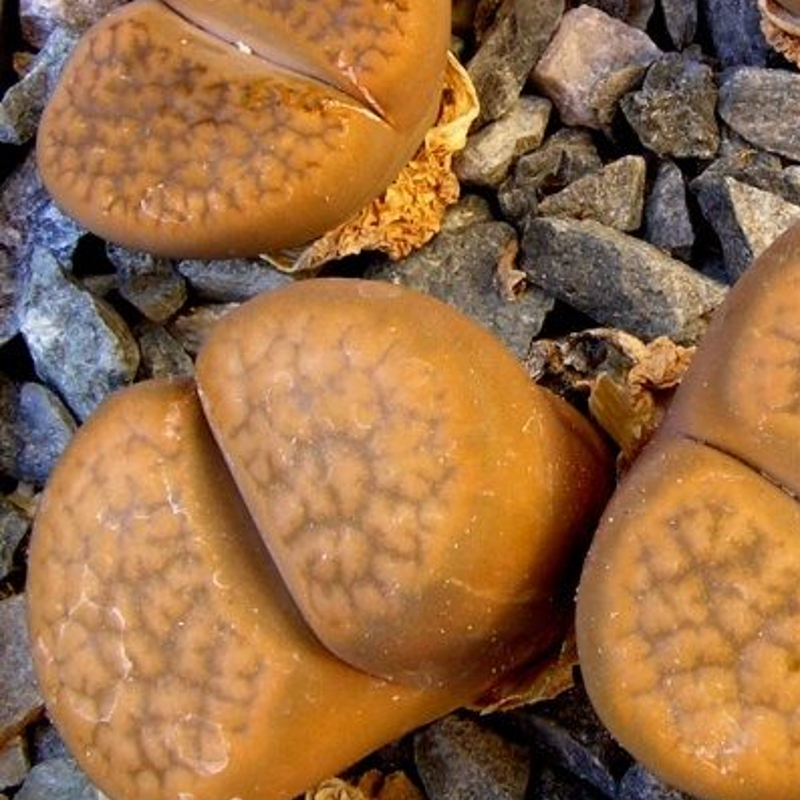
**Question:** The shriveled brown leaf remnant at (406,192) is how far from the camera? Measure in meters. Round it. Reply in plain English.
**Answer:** From where the picture was taken, the shriveled brown leaf remnant at (406,192) is about 0.13 m away.

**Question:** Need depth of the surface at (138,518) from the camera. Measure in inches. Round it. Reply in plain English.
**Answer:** From the lens, the surface at (138,518) is about 4 in away.

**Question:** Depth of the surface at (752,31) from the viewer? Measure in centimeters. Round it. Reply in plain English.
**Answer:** The camera is separated from the surface at (752,31) by 13 cm.

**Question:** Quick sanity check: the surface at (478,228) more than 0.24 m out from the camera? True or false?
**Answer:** False

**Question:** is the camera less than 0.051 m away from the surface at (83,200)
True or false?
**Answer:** False

